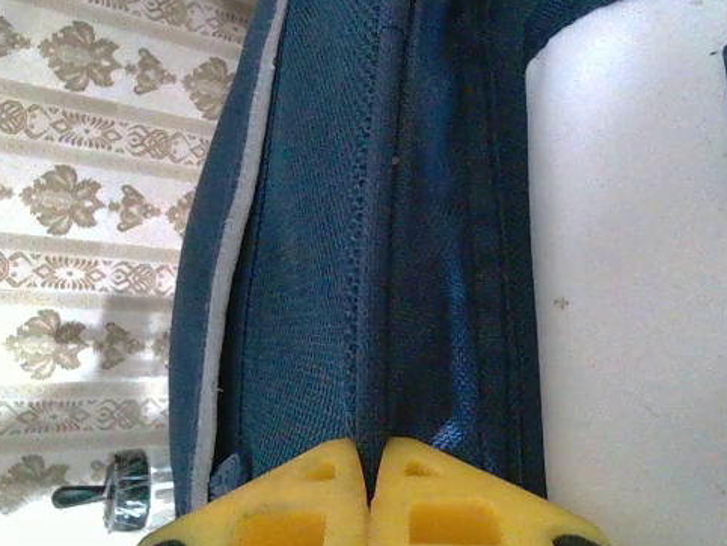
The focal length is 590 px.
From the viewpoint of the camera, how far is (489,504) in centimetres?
7.2

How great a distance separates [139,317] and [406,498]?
1.933 feet

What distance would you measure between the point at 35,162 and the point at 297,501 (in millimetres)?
580

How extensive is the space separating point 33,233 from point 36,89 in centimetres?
13.6

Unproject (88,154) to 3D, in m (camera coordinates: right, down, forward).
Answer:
(-0.272, -0.117, 0.572)

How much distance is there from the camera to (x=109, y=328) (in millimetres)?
596

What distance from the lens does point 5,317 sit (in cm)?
54.7

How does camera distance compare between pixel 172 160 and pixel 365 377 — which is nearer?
pixel 365 377

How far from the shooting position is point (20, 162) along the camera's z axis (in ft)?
1.778

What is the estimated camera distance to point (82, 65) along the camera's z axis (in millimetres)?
563

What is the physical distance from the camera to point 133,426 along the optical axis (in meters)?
0.616

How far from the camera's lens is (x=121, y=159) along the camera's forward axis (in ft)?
1.932

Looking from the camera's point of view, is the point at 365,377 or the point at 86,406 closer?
the point at 365,377

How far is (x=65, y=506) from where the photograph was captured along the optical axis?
455 millimetres

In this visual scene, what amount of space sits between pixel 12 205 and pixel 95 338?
0.490 ft

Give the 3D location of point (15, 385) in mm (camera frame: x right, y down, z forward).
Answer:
(-329, 106, 556)

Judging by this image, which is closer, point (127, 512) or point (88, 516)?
point (127, 512)
